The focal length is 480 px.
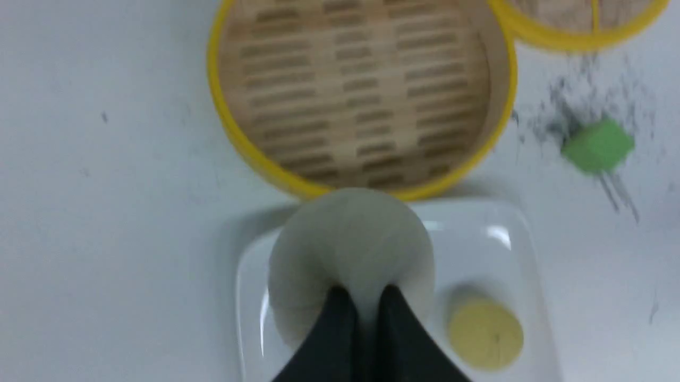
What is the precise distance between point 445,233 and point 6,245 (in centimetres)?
32.4

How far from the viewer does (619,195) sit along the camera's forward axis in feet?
1.369

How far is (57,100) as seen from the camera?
0.361m

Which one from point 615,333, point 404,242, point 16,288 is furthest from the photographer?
point 615,333

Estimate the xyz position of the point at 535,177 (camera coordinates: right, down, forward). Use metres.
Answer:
(0.163, -0.017, 0.408)

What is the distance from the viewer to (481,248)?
0.386 m

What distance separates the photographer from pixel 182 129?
371mm

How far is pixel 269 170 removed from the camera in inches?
12.41

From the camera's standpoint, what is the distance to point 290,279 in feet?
0.464

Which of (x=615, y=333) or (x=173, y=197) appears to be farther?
(x=615, y=333)

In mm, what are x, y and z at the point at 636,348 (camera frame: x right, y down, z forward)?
(248, 128, 405)

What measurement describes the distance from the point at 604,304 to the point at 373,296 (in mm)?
370

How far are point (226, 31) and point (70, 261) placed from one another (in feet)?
0.651

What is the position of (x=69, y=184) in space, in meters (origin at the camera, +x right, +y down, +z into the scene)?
(-0.200, -0.009, 0.354)

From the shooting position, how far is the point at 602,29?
41.4cm

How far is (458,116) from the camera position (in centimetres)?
37.5

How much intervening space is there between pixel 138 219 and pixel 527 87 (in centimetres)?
33.6

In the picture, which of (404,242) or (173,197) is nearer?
(404,242)

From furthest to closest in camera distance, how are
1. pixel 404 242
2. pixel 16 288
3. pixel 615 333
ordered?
1. pixel 615 333
2. pixel 16 288
3. pixel 404 242

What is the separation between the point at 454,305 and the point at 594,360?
13.1 cm

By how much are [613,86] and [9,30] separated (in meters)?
0.500

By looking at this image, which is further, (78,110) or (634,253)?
(634,253)

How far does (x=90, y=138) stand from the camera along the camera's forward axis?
36.0 centimetres
